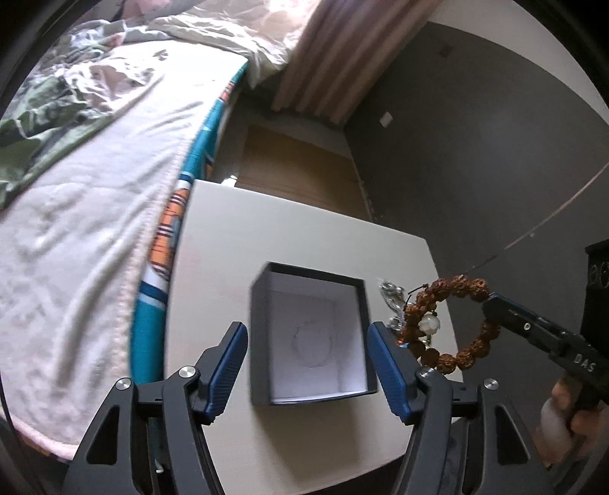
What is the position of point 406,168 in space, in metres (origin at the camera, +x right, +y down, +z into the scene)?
(0.483, -0.461, 0.986)

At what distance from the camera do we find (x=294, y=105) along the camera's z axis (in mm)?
1299

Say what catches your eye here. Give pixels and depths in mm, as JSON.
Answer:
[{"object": "white tabletop", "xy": [213, 266], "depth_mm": 227}]

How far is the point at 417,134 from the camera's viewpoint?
921 mm

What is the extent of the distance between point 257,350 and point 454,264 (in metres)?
0.780

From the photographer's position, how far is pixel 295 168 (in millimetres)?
1098

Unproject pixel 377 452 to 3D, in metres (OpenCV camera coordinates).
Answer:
(0.083, 0.219, 0.198)

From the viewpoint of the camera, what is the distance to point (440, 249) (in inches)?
30.60

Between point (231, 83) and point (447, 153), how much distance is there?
2.764 ft

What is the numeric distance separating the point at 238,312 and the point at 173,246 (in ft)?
0.338

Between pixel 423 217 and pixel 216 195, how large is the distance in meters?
0.856

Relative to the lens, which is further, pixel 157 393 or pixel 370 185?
pixel 370 185

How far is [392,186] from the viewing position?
3.499 feet

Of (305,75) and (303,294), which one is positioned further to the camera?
(305,75)

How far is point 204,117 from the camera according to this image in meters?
0.337

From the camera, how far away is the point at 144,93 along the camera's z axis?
29.1 cm

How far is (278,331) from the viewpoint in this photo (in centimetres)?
22.6

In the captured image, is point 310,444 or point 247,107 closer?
point 310,444
